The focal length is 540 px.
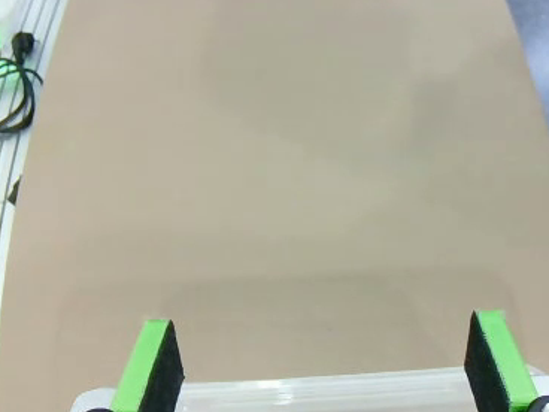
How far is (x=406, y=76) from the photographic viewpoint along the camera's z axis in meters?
0.59

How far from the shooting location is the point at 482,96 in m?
0.57

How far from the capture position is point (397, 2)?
64.3 cm

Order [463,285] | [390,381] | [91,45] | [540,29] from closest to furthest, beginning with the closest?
[390,381], [463,285], [91,45], [540,29]

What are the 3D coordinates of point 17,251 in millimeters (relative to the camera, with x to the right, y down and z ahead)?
(-279, 51, 544)

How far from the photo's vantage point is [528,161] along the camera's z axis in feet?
1.75

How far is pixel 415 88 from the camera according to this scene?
23.03 inches

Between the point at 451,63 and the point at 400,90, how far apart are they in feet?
0.25

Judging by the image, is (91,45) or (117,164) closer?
(117,164)

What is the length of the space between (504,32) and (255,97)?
32.2cm

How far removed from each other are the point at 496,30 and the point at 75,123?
0.52 metres

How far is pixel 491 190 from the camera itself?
525mm

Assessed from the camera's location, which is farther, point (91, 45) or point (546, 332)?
point (91, 45)

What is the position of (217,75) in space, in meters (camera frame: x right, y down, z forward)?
(-0.068, -0.150, 0.616)

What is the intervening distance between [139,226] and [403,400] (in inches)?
12.04

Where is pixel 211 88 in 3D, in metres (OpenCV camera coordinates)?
(-0.073, -0.132, 0.608)

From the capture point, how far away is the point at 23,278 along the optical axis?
1.741ft

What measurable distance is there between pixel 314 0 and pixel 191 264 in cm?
36.6

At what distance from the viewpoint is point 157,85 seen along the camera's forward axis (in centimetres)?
61.7

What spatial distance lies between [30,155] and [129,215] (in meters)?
0.16

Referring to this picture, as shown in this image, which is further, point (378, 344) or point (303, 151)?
point (303, 151)

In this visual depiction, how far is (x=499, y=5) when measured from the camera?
631mm

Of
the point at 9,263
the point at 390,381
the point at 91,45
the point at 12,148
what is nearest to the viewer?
the point at 390,381
